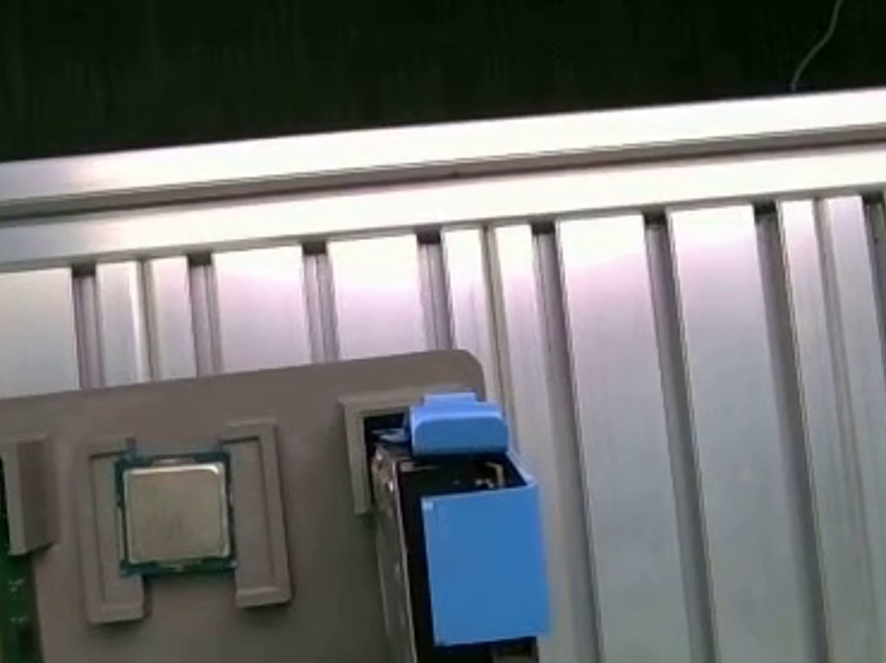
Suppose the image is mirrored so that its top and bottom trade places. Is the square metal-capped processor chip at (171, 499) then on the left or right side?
Left
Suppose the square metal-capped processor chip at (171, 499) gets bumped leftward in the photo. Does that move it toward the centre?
No
